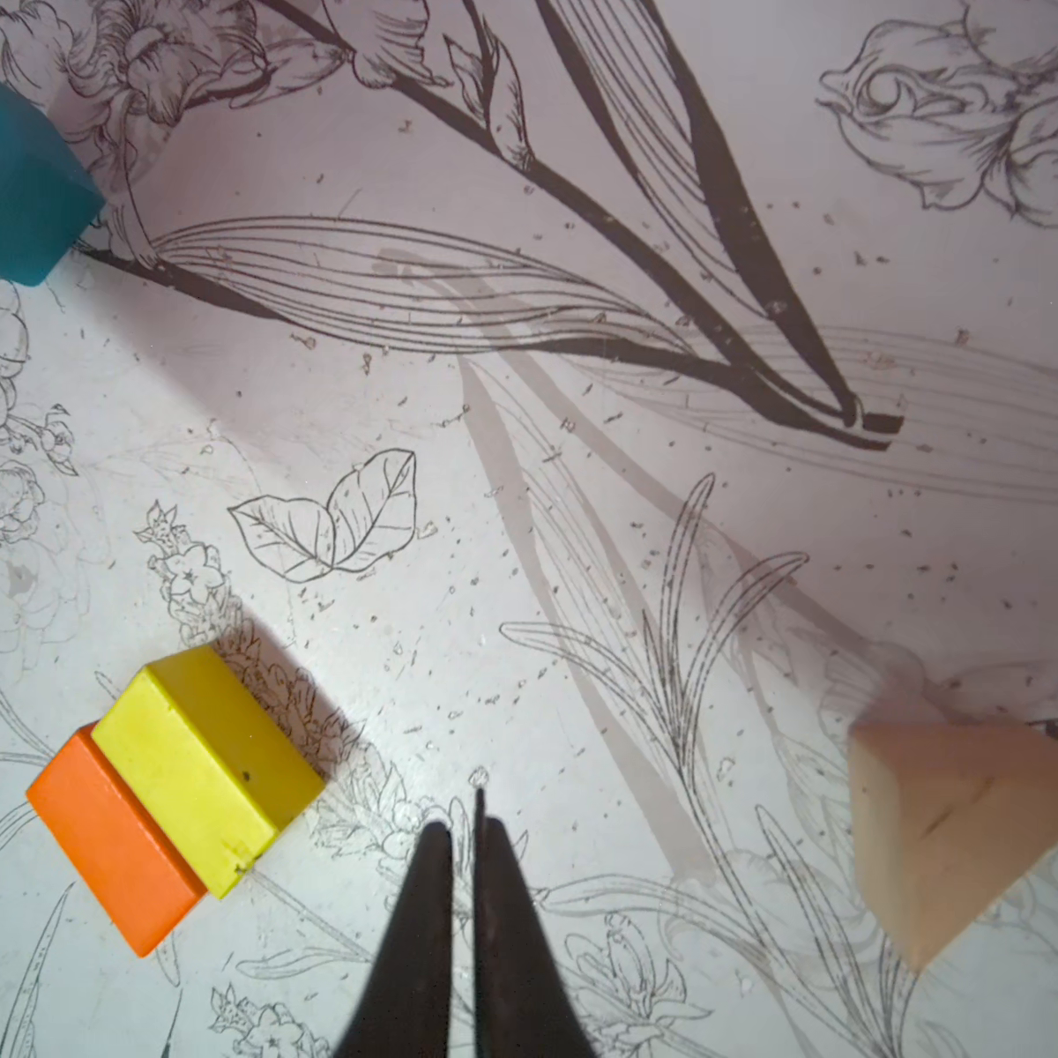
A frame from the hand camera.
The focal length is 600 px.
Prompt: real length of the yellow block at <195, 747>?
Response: 0.059 metres

